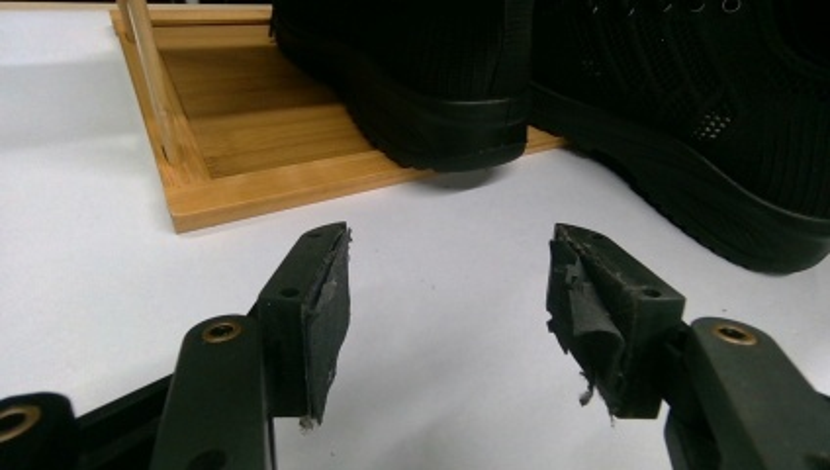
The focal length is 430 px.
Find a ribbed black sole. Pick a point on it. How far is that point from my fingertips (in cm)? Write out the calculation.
Where the fingertips would meet: at (451, 263), depth ≈ 11.4 cm
Ribbed black sole: at (774, 239), depth ≈ 22.5 cm
Ahead = object depth − fingertip depth = 22.5 − 11.4 = 11.1 cm
Right of the fingertips ≈ 18.3 cm
Down from the fingertips ≈ -0.5 cm
Straight-line distance = √(ahead² + right² + down²) = √(11.1² + 18.3² + (-0.5)²) = 21.4 cm
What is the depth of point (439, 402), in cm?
15.1
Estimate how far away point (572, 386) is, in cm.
16.5
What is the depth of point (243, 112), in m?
0.25
